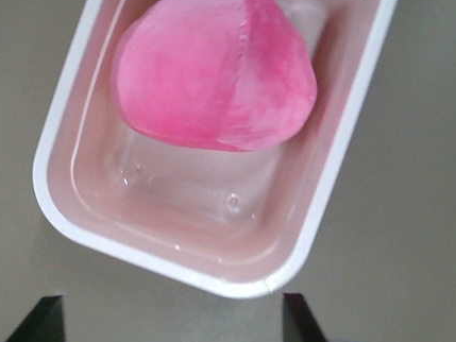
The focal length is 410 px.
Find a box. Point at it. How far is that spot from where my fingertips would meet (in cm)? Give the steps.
Where the fingertips would meet: at (173, 305), depth ≈ 16.4 cm
Box: at (224, 223), depth ≈ 45.6 cm
Forward = object depth − fingertip depth = 45.6 − 16.4 = 29.2 cm
Right of the fingertips ≈ 3.8 cm
Down from the fingertips ≈ 1.5 cm
Straight-line distance = √(forward² + right² + down²) = √(29.2² + 3.8² + 1.5²) = 29.5 cm
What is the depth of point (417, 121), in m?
0.457
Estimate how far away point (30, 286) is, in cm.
48.0
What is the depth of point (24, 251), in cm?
48.1
